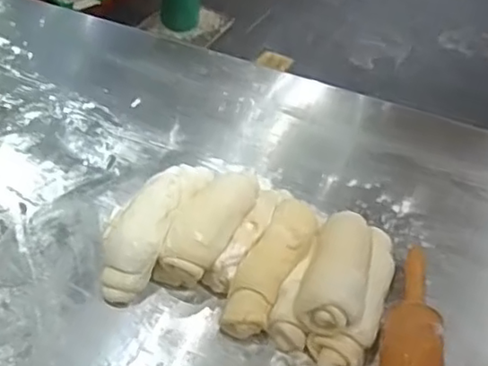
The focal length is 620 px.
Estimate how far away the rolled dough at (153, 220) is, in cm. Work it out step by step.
Edge pixels: (188, 165), (104, 299)
Real size ≈ 16.9 cm
Apparent size = √((188 - 104)² + (299 - 165)²) = 158 px
Depth = focal length · real size / apparent size = 620 · 16.9 / 158 = 66.3 cm
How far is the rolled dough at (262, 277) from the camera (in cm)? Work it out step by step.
Edge pixels: (304, 202), (230, 336)
Real size ≈ 15.9 cm
Apparent size = √((304 - 230)² + (336 - 202)²) = 153 px
Depth = focal length · real size / apparent size = 620 · 15.9 / 153 = 64.4 cm
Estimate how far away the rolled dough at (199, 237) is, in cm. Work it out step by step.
Edge pixels: (238, 173), (164, 283)
Real size ≈ 14.3 cm
Apparent size = √((238 - 164)² + (283 - 173)²) = 133 px
Depth = focal length · real size / apparent size = 620 · 14.3 / 133 = 66.7 cm
